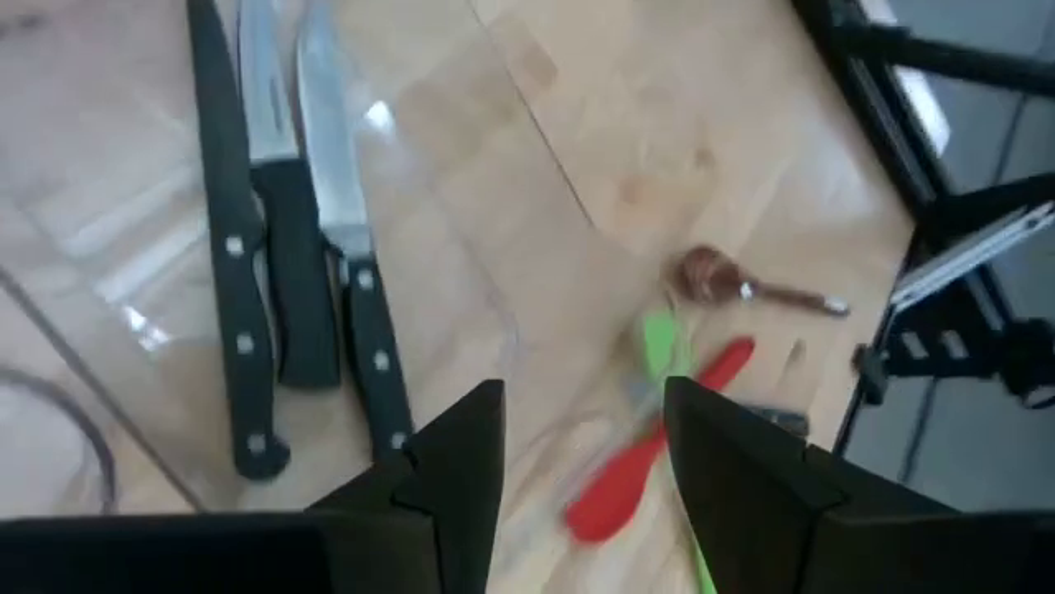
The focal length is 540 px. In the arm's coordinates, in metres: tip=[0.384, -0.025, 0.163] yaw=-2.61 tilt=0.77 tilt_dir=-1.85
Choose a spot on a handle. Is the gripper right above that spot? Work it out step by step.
Handle: pixel (309, 362)
Going straight down, the gripper lands at: (365, 391)
Gap right in the picture ≈ -0.023 m
Gap up in the picture ≈ 0.011 m
Picture right, in the arm's axes = (cos(yaw), sin(yaw)) = (cos(-2.61), sin(-2.61)) = (-0.862, -0.507)
Picture up, in the arm's axes = (-sin(yaw), cos(yaw)) = (0.507, -0.862)
Move = gap right × picture right + gap up × picture up = -0.023 × (-0.862, -0.507) + 0.011 × (0.507, -0.862) = (0.025, 0.002) m
New position = tip + move = (0.384, -0.025) + (0.025, 0.002) = (0.409, -0.023) m
Distance to move = √(0.025² + 0.002²) = 0.025 m
Lined up (within 0.02 m)? 0.025 ≥ 0.02, so no
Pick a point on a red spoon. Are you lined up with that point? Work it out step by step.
Red spoon: pixel (599, 512)
Going straight down, the gripper lands at: (365, 391)
Gap right in the picture ≈ 0.126 m
Gap up in the picture ≈ -0.065 m
Picture right, in the arm's axes = (cos(yaw), sin(yaw)) = (cos(-2.61), sin(-2.61)) = (-0.862, -0.507)
Picture up, in the arm's axes = (-sin(yaw), cos(yaw)) = (0.507, -0.862)
Move = gap right × picture right + gap up × picture up = 0.126 × (-0.862, -0.507) + (-0.065) × (0.507, -0.862) = (-0.142, -0.008) m
New position = tip + move = (0.384, -0.025) + (-0.142, -0.008) = (0.242, -0.033) m
Distance to move = √((-0.142)² + (-0.008)²) = 0.142 m
Lined up (within 0.02 m)? 0.142 ≥ 0.02, so no
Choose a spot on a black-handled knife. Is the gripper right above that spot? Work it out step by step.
Black-handled knife: pixel (236, 225)
Going straight down, the gripper lands at: (365, 391)
Gap right in the picture ≈ -0.053 m
Gap up in the picture ≈ 0.065 m
Picture right, in the arm's axes = (cos(yaw), sin(yaw)) = (cos(-2.61), sin(-2.61)) = (-0.862, -0.507)
Picture up, in the arm's axes = (-sin(yaw), cos(yaw)) = (0.507, -0.862)
Move = gap right × picture right + gap up × picture up = -0.053 × (-0.862, -0.507) + 0.065 × (0.507, -0.862) = (0.079, -0.029) m
New position = tip + move = (0.384, -0.025) + (0.079, -0.029) = (0.463, -0.054) m
Distance to move = √(0.079² + (-0.029)²) = 0.084 m
Lined up (within 0.02 m)? 0.084 ≥ 0.02, so no
